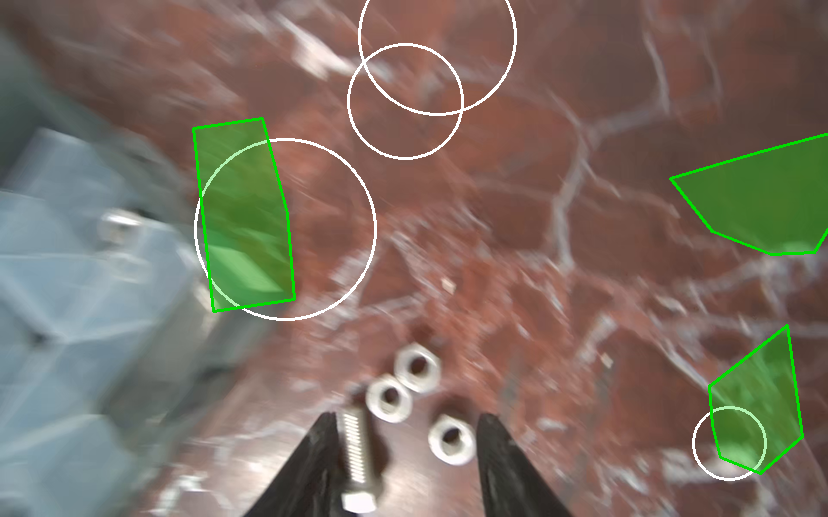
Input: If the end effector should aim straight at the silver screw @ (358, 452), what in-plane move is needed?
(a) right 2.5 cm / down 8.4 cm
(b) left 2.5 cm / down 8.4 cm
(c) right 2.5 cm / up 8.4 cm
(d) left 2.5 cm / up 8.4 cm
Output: (b)
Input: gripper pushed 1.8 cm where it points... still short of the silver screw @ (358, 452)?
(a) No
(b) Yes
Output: (b)
